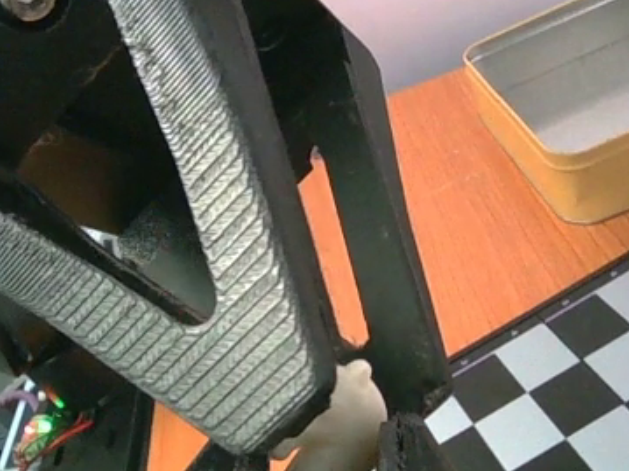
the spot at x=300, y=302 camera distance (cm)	8
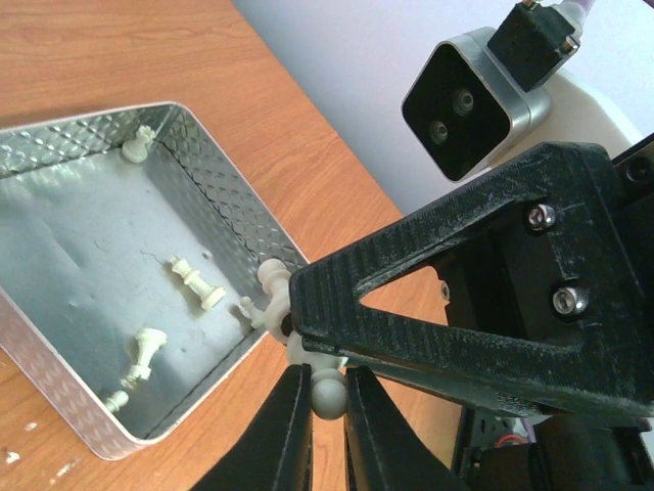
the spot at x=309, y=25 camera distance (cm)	56
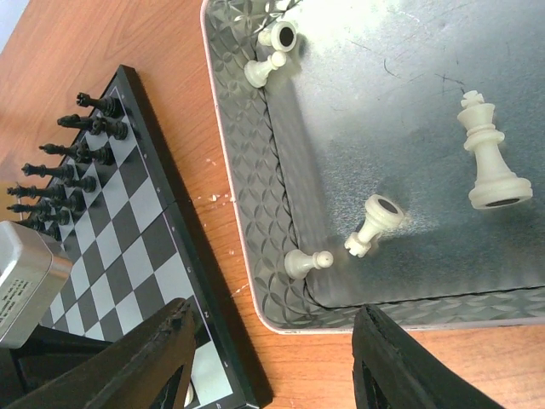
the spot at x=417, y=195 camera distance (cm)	15
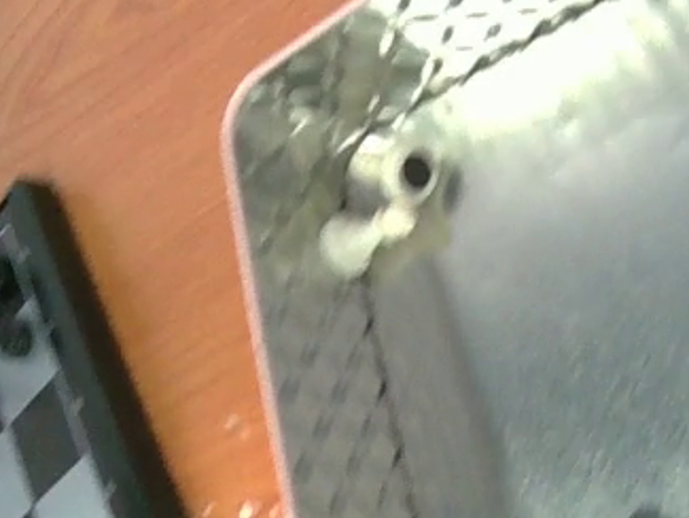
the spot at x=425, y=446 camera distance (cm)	20
